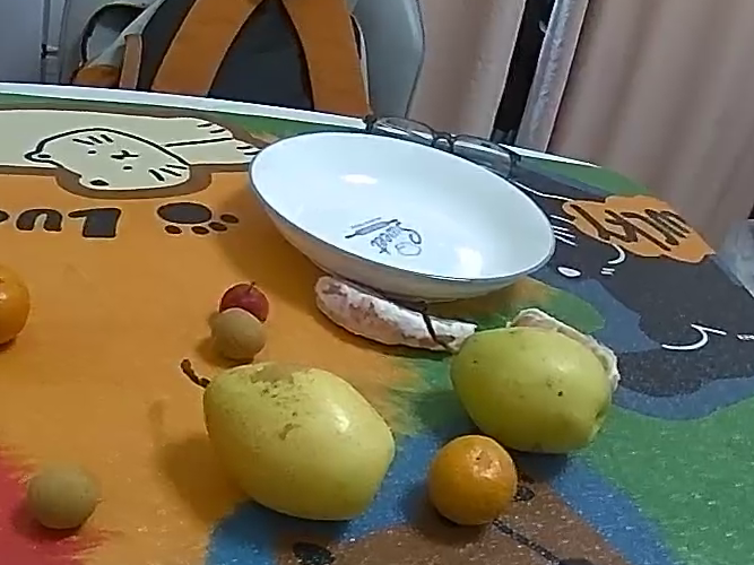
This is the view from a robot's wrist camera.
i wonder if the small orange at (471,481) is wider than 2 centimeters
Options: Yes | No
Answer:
Yes
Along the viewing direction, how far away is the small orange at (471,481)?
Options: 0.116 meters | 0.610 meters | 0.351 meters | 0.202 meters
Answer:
0.351 meters
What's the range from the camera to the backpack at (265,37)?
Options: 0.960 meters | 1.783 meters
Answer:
0.960 meters
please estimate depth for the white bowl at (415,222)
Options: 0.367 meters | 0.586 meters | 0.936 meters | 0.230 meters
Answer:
0.586 meters
